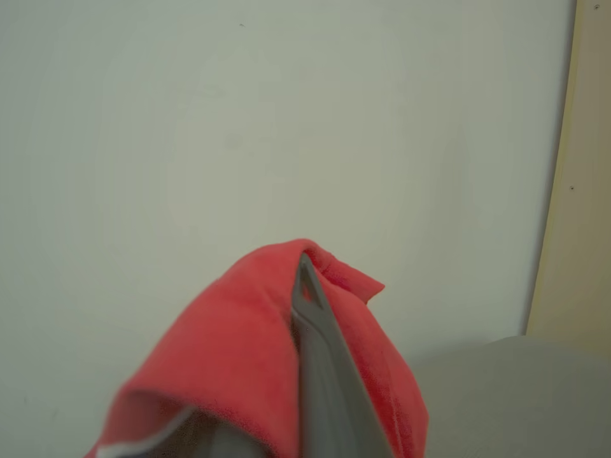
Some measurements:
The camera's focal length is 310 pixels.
Determine the distance from the point at (19, 409) to the point at (132, 152). (Unit: m) Tell me briefly.
0.416m
How far off is the point at (19, 409) from whoever took this picture (m)? Tell me briefly.
0.423m from the camera.
What's the distance from my viewpoint to the point at (1, 159) (m)? Answer in a sentence.
I'd estimate 0.359m.
